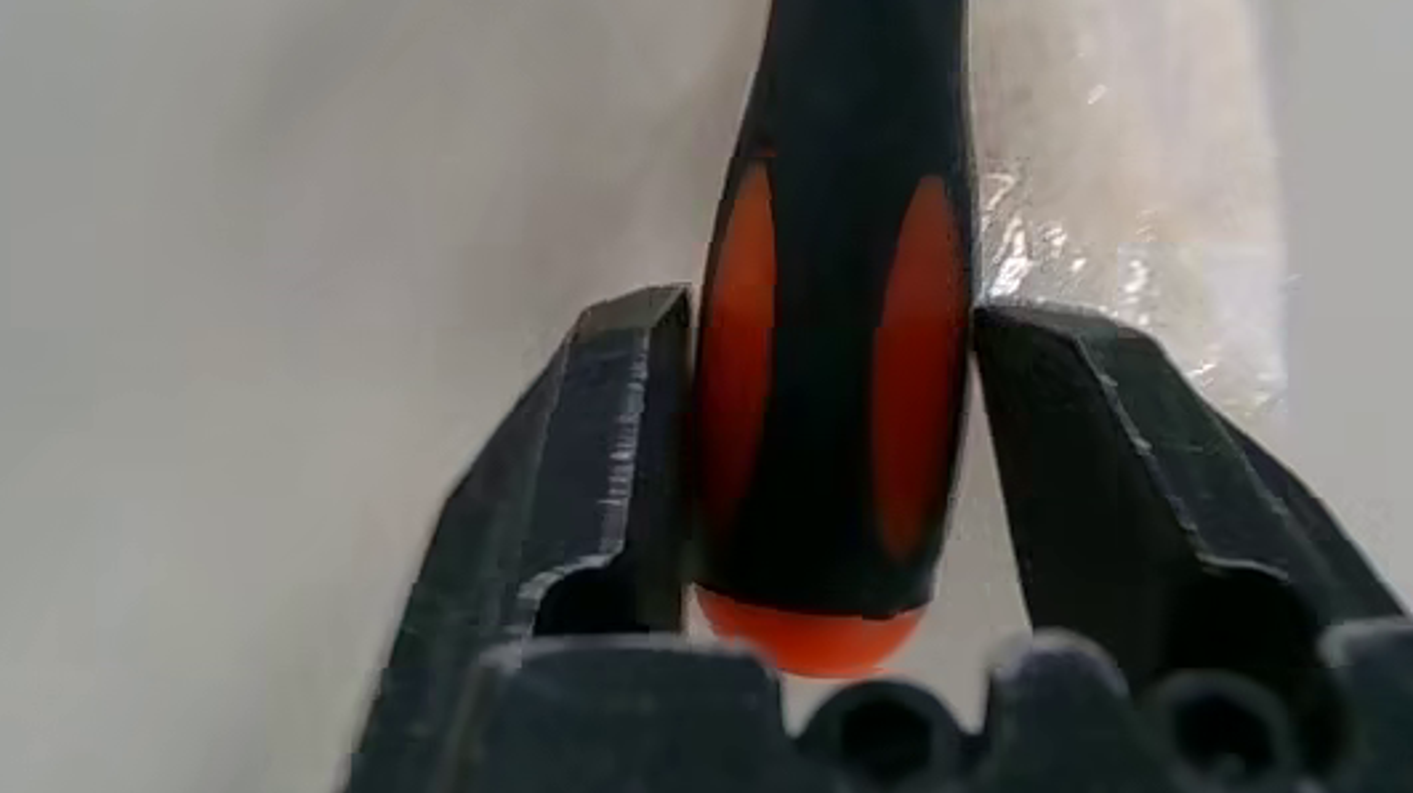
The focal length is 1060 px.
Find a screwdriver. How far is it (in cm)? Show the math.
Location: (839, 259)
Edge pixels: (734, 149), (973, 171)
Size in the image = √((973 - 734)² + (171 - 149)²) = 240 px
Actual size ≈ 2.2 cm
Distance from the camera = focal length · actual size / size in the image = 1060 · 2.2 / 240 = 9.7 cm
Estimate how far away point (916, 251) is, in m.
0.092
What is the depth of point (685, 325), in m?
0.099
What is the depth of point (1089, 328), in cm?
8.5
